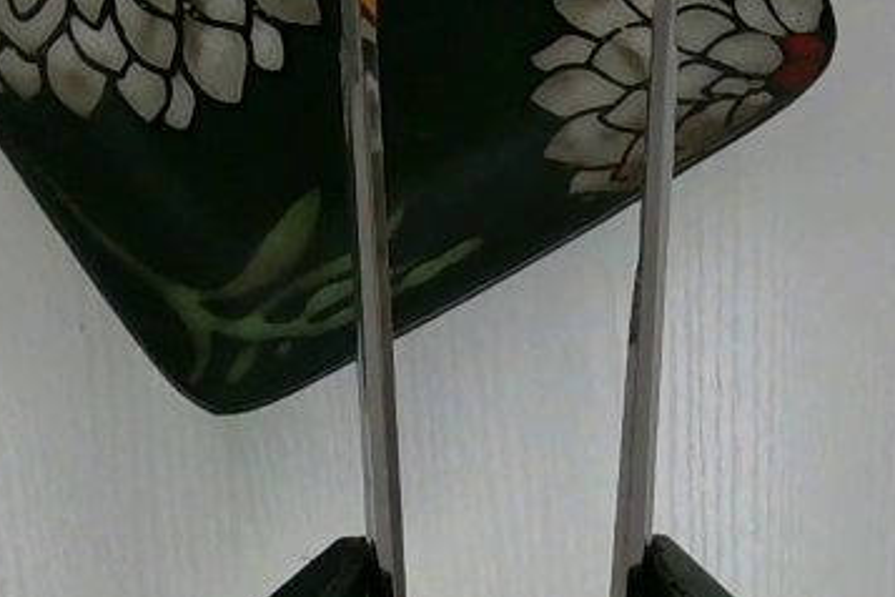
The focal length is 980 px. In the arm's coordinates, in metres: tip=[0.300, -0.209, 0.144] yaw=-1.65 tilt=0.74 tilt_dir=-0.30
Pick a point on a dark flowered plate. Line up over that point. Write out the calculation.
Dark flowered plate: at (259, 232)
Where the gripper would land: (420, 433)
Gap right in the picture ≈ -0.041 m
Gap up in the picture ≈ 0.054 m
Picture right, in the arm's axes = (cos(yaw), sin(yaw)) = (cos(-1.65), sin(-1.65)) = (-0.079, -0.997)
Picture up, in the arm's axes = (-sin(yaw), cos(yaw)) = (0.997, -0.079)
Move = gap right × picture right + gap up × picture up = -0.041 × (-0.079, -0.997) + 0.054 × (0.997, -0.079) = (0.057, 0.037) m
Target = tip + move = (0.300, -0.209) + (0.057, 0.037) = (0.357, -0.172) m
Distance to move = √(0.057² + 0.037²) = 0.068 m
Already lined up (within 0.02 m)? 0.068 ≥ 0.02, so no
